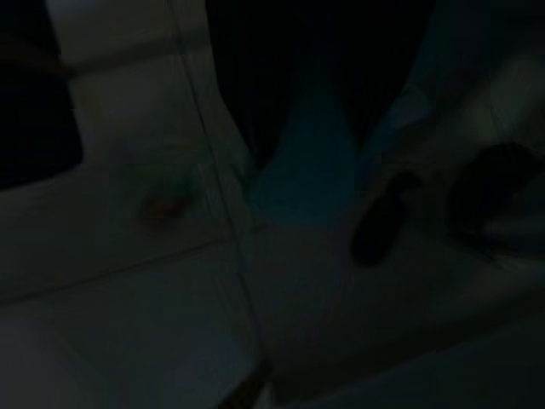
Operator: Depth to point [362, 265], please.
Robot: roughly 64.1 cm
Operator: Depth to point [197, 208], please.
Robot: roughly 62.9 cm
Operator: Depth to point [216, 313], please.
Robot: roughly 62.9 cm
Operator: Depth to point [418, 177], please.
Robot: roughly 63.4 cm
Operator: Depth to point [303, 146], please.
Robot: roughly 8.4 cm
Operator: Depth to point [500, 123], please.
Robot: roughly 68.5 cm
